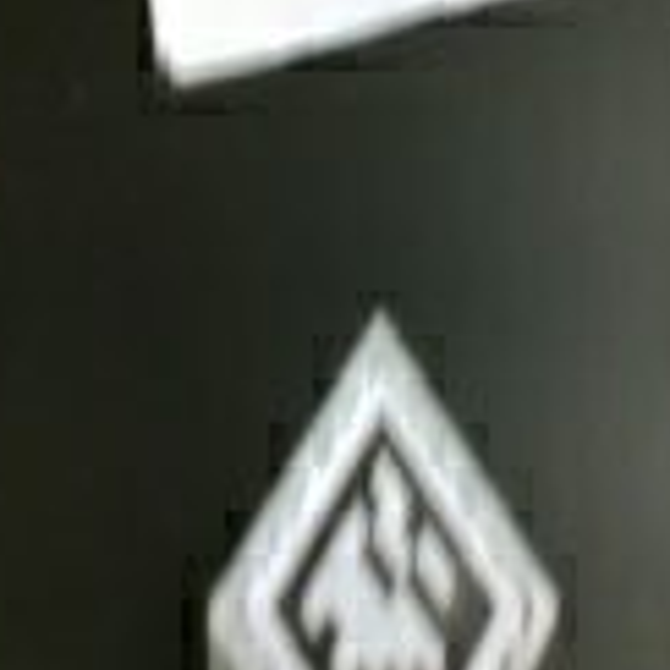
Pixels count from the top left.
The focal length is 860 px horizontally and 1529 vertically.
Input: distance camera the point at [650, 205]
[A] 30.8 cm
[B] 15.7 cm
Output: B
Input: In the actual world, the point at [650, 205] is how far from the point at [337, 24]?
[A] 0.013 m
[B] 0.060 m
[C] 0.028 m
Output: B
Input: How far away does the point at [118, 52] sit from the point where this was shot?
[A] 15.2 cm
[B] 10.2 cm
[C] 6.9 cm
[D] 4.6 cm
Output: A
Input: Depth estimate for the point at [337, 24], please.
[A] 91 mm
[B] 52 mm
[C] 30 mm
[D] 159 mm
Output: D
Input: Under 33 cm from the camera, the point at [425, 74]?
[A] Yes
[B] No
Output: A
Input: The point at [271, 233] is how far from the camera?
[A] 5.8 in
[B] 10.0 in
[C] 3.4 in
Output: A
